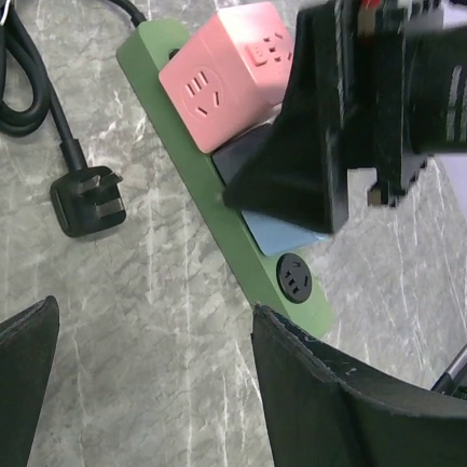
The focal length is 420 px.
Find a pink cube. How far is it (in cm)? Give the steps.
Location: (223, 81)
Edge pixels: (174, 106), (289, 36)
Size in pixels = √((289 − 174)² + (106 − 36)²) = 135 px
Real size ≈ 8.0 cm
Distance = focal length × real size ÷ size in pixels = 420 × 8.0 ÷ 135 = 24.9 cm
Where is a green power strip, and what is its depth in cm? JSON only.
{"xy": [145, 53], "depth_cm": 27.2}
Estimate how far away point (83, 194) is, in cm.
22.7
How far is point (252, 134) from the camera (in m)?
0.255
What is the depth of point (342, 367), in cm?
8.9
